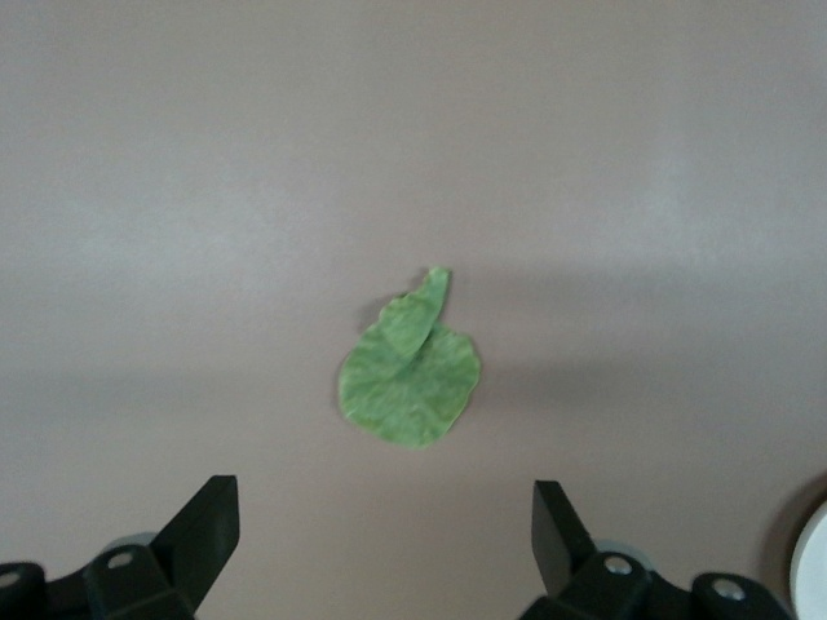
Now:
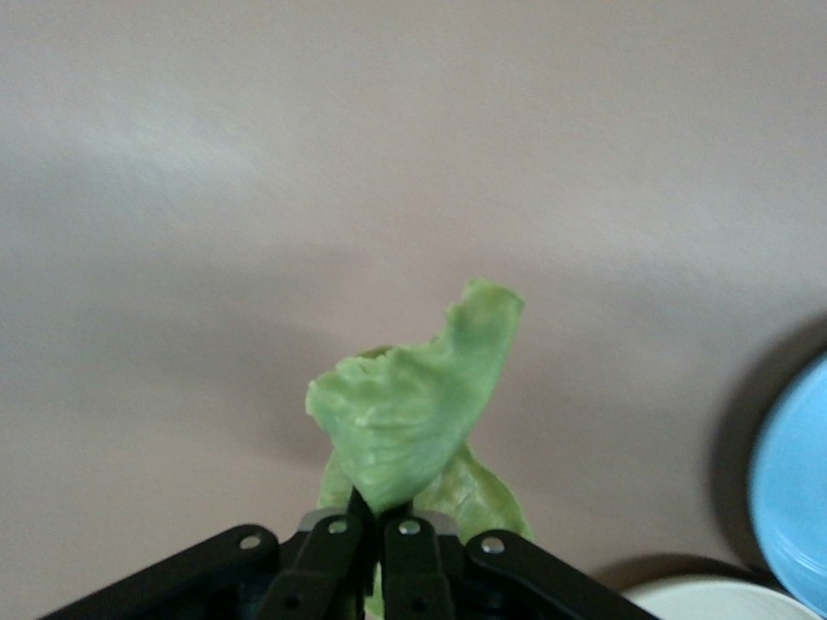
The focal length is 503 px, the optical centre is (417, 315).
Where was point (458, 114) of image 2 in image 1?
[666, 197]
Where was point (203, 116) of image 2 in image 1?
[505, 229]
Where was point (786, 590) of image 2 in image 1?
out of view
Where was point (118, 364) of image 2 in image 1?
[463, 406]
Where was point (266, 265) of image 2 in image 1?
[556, 317]
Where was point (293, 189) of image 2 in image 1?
[568, 264]
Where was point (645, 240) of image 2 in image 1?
[796, 253]
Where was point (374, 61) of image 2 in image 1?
[609, 175]
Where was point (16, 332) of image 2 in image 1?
[393, 397]
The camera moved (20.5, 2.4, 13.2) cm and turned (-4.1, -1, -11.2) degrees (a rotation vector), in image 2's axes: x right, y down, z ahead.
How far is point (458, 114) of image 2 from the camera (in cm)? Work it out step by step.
Same point in image 1: (666, 197)
Lens distortion: small
Corrected for the turn = (666, 197) rotated by (4.1, 1, 11.2) degrees = (703, 211)
Disparity in x = 703 - 458 = 245 px
Pixels from centre = 703 - 417 = 286 px
Depth = (focal length · move right - pixels from centre · move ahead) / disparity = (503 · 20.5 - 286 · 13.2) / 245 = (10311.5 - 3775.2) / 245 = 6536.3 / 245 = 26.7 cm
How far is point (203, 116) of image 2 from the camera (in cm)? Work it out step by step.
Same point in image 1: (505, 229)
Lens distortion: small
Corrected for the turn = (505, 229) rotated by (4.1, 1, 11.2) degrees = (534, 211)
Disparity in x = 534 - 203 = 331 px
Pixels from centre = 534 - 417 = 117 px
Depth = (focal length · move right - pixels from centre · move ahead) / disparity = (503 · 20.5 - 117 · 13.2) / 331 = (10311.5 - 1544.4) / 331 = 8767.1 / 331 = 26.5 cm
